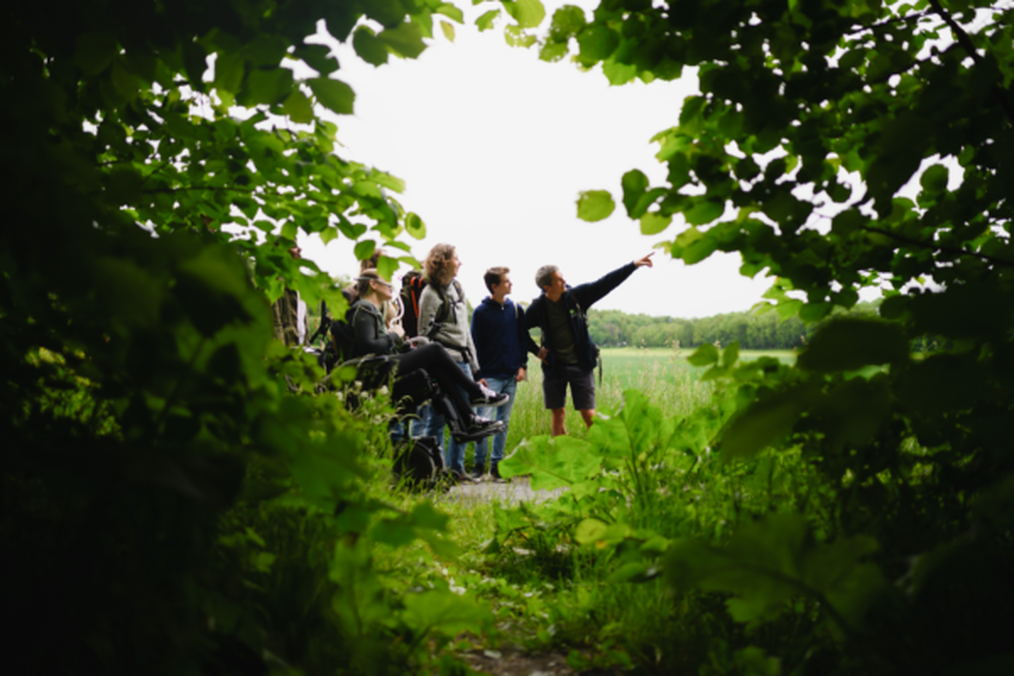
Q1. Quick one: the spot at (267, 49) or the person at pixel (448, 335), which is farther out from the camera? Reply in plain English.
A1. Probably the person at pixel (448, 335).

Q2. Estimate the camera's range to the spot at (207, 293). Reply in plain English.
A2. Around 1.3 meters.

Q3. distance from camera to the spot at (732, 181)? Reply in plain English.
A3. About 1.8 meters.

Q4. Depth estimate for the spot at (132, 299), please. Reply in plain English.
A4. 1.3 meters or so.

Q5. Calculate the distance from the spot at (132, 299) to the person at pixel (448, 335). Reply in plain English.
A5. Estimated: 3.6 meters.

